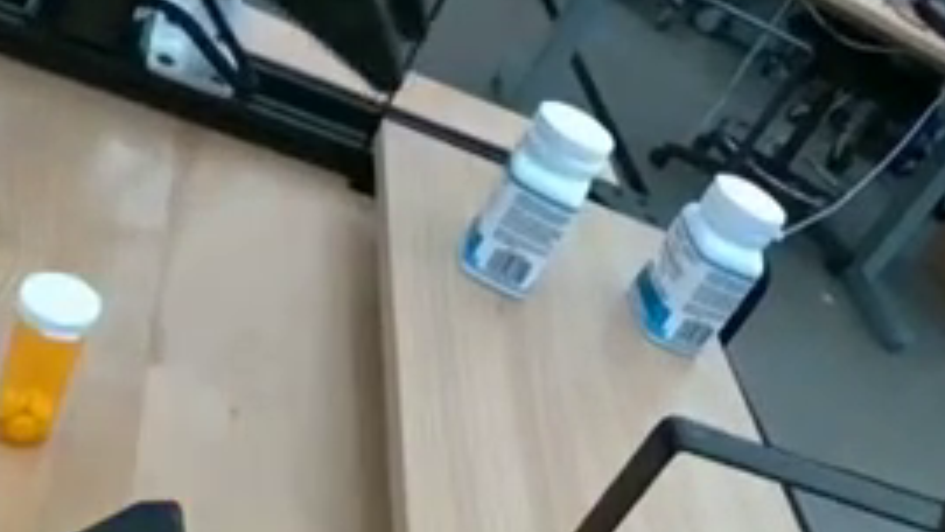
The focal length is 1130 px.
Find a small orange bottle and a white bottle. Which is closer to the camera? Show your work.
Small orange bottle: pixel (61, 306), depth ≈ 36.8 cm
White bottle: pixel (558, 162), depth ≈ 51.1 cm
Compare the depths: 36.8 < 51.1
Answer: small orange bottle
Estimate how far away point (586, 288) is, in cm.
58.3
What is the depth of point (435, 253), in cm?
53.9
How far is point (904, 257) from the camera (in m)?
3.737
